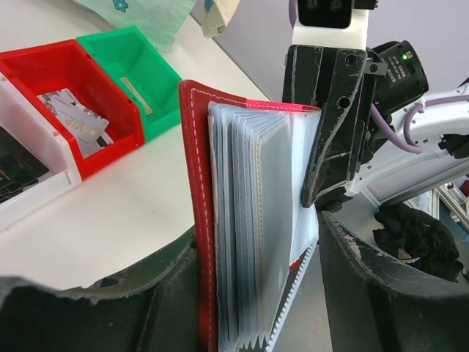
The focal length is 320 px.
whats the distance to the red cover at pixel (197,94) from the gripper fingers
around 6.7 cm
